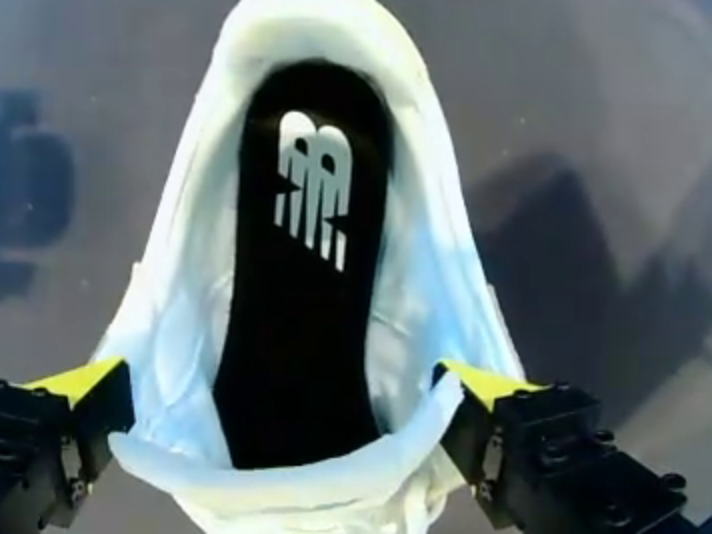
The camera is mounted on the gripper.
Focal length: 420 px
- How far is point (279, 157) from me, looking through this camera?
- about 154mm
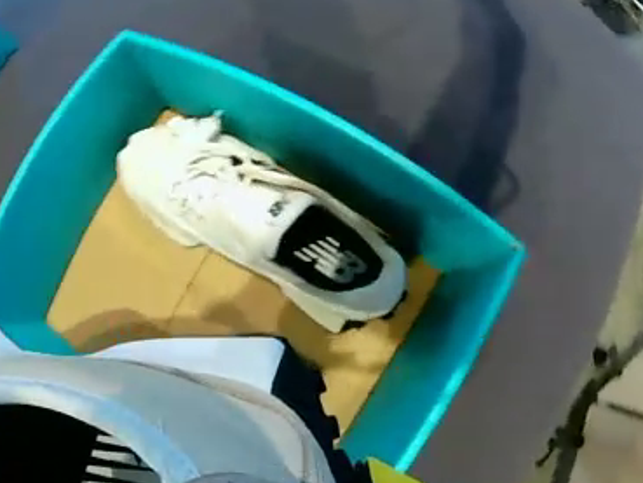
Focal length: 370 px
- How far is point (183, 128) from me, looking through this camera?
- about 296mm
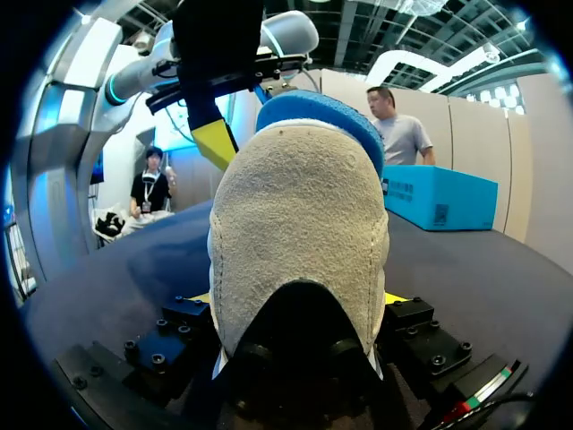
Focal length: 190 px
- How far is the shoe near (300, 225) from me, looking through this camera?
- about 62mm
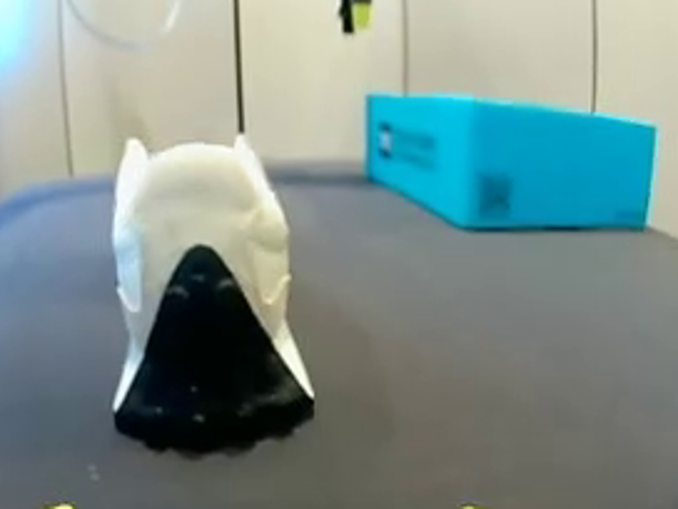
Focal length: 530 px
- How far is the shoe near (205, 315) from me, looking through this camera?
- about 194mm
